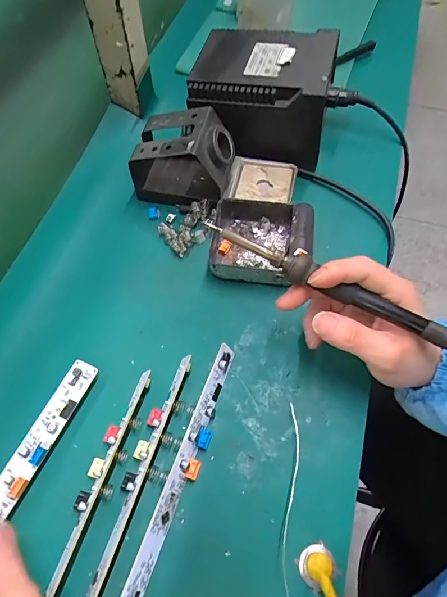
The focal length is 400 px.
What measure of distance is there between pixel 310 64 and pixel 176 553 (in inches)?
24.29

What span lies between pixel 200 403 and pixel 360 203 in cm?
26.3

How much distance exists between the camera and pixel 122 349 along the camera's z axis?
0.35 m

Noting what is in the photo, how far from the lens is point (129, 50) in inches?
16.50

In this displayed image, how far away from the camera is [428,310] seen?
3.748 feet

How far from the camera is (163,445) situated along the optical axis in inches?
12.04

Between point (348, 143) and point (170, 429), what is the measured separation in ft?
1.20

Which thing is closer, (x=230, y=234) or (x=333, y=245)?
(x=230, y=234)

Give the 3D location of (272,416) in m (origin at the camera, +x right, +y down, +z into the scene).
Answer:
(0.039, 0.094, 0.319)

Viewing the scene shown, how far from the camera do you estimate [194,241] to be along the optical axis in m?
0.40

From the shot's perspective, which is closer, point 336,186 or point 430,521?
point 336,186

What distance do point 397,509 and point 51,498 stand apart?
458 millimetres

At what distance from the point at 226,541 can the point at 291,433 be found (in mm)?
88

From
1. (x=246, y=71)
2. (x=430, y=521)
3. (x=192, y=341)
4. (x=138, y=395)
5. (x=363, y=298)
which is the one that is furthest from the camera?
(x=430, y=521)

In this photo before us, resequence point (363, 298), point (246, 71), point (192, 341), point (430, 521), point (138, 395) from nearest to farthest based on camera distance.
point (363, 298) → point (138, 395) → point (192, 341) → point (246, 71) → point (430, 521)

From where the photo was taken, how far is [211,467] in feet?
0.99

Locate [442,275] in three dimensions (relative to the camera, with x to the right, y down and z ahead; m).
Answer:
(0.642, -0.067, 1.177)

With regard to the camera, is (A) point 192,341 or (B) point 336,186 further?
(B) point 336,186

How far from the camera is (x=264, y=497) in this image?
0.29m

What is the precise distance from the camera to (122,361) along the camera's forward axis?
34.5cm

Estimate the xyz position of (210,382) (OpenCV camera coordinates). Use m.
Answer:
(-0.010, 0.067, 0.321)

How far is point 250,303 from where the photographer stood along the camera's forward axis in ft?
1.20

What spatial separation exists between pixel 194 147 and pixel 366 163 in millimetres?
224
